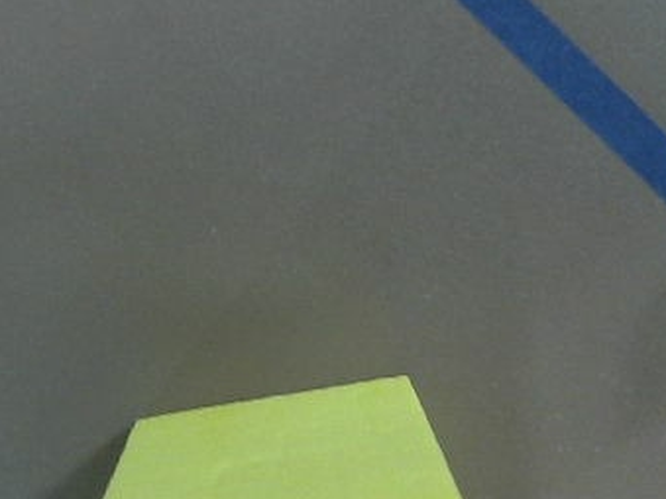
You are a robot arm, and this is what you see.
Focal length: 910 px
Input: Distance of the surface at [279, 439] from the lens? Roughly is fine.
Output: 0.18 m.
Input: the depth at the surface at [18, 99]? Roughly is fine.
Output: 0.18 m.
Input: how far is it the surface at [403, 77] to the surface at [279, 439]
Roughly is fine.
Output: 0.08 m.
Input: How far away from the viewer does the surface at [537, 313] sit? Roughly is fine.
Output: 0.20 m.
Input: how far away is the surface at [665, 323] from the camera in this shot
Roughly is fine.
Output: 0.20 m.
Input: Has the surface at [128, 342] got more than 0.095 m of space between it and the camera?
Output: Yes.
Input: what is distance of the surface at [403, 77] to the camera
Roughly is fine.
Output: 0.19 m.
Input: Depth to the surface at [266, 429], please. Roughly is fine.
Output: 0.18 m.
